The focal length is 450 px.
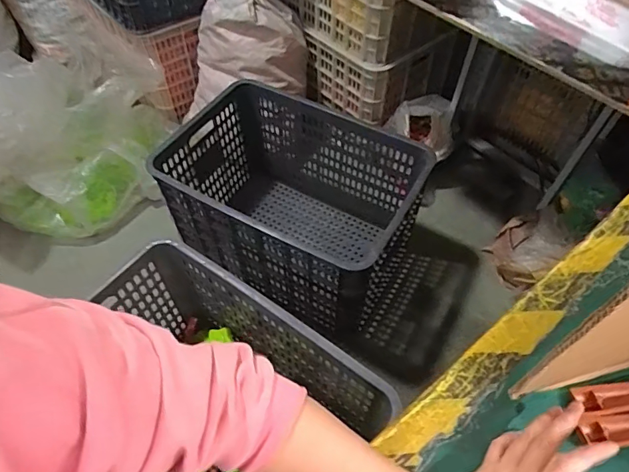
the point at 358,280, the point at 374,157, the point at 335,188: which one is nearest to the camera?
the point at 358,280

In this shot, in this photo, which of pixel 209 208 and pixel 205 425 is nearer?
pixel 205 425

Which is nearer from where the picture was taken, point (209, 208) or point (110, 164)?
point (209, 208)

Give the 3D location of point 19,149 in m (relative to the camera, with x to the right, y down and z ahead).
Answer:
(-0.786, -0.230, 1.196)

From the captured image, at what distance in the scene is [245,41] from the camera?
127.6 centimetres

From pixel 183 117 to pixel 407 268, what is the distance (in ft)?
3.064

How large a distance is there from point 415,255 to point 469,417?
98.0 cm

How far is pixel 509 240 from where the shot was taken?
136.2 centimetres

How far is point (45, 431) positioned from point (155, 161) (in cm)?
86.0

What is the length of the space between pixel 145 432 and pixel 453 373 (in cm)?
31.1

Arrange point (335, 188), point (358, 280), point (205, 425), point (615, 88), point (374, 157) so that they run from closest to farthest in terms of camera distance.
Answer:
1. point (205, 425)
2. point (615, 88)
3. point (358, 280)
4. point (374, 157)
5. point (335, 188)

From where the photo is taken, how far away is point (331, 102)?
1.630 meters

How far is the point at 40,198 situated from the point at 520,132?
1.569m

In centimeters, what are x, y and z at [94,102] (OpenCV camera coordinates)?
(-57.6, -35.0, 117.3)

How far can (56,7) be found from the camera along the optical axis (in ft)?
4.038

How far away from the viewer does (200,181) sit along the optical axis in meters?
1.268

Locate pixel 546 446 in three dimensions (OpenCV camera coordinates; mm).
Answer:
(191, 173, 369)

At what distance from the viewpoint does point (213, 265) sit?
901 millimetres

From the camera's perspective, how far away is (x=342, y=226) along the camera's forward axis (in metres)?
1.444

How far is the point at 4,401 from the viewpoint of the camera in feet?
0.639

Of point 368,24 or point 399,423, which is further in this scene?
point 368,24

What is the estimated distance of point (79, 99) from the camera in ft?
3.816

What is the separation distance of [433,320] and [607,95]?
2.418 feet
